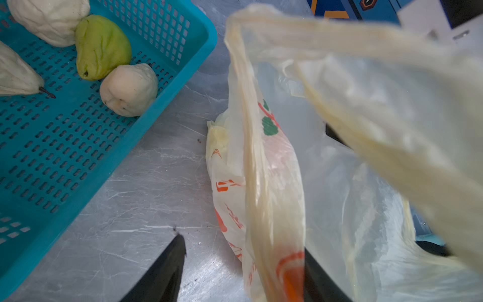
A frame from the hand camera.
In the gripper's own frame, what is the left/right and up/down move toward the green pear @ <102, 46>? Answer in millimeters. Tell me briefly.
You'd move 176 mm left and 99 mm up.
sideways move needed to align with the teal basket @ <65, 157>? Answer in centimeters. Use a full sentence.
I need to move sideways to line up with the teal basket @ <65, 157>, and the move is 23.1 cm left.
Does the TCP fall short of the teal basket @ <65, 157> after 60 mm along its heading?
yes
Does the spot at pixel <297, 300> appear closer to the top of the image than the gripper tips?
No.
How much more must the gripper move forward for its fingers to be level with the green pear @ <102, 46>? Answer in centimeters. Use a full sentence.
The forward distance from the fingertips along the tool axis to the green pear @ <102, 46> is 19.2 cm.
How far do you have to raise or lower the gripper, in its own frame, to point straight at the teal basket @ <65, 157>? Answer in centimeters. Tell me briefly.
Move the gripper 2.5 cm down.
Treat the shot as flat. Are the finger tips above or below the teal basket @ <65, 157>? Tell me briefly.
In the shot, the finger tips are below the teal basket @ <65, 157>.
